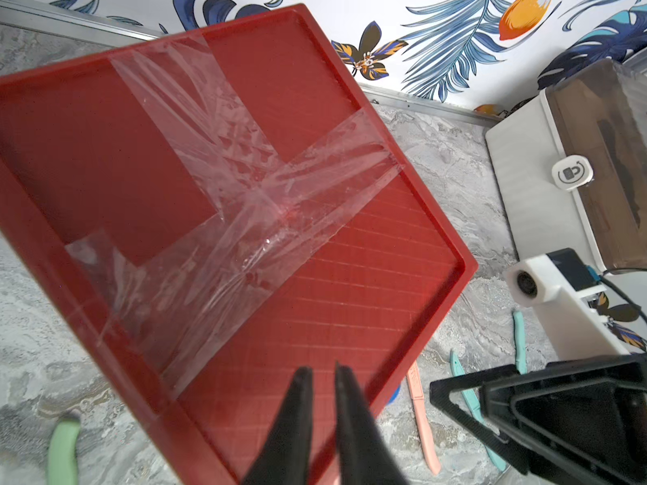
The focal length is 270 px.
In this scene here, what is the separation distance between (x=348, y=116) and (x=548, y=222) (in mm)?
529

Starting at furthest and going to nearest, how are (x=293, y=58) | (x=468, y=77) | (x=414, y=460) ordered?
(x=468, y=77), (x=414, y=460), (x=293, y=58)

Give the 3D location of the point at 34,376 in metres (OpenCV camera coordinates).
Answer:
(-0.258, 0.112, 0.250)

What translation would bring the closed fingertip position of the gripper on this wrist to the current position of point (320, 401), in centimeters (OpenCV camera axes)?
(-0.2, 2.2, 3.0)

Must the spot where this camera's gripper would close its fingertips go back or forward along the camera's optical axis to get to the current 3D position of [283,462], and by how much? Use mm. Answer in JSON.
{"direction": "back", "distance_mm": 38}

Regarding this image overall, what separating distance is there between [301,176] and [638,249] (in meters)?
0.567

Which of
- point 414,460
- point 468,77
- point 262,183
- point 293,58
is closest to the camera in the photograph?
point 262,183

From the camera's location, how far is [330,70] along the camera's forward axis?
0.171 metres

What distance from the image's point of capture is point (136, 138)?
11.8cm

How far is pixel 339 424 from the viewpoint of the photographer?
0.076 meters

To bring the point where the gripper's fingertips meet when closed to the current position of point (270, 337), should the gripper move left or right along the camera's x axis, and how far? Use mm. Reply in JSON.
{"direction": "left", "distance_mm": 25}

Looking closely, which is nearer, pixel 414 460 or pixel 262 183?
pixel 262 183

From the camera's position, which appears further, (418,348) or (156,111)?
(418,348)

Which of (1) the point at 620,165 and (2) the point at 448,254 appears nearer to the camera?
(2) the point at 448,254

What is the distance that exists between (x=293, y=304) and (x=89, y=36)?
42.7cm

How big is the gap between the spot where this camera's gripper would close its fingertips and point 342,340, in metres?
0.042

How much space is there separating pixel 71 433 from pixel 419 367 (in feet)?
1.311

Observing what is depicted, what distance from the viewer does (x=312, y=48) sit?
0.555 ft

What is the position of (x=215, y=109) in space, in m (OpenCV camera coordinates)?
(-0.054, -0.063, 0.135)

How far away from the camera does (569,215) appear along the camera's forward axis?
47.6 cm

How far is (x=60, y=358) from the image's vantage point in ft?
0.850

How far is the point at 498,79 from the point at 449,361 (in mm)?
530

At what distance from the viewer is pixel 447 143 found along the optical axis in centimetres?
55.0

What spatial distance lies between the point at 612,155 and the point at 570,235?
13.2cm

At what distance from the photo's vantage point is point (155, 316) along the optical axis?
10.9cm

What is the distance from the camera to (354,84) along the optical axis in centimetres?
17.2

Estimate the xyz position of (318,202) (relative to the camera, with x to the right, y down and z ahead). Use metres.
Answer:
(-0.003, -0.021, 0.148)
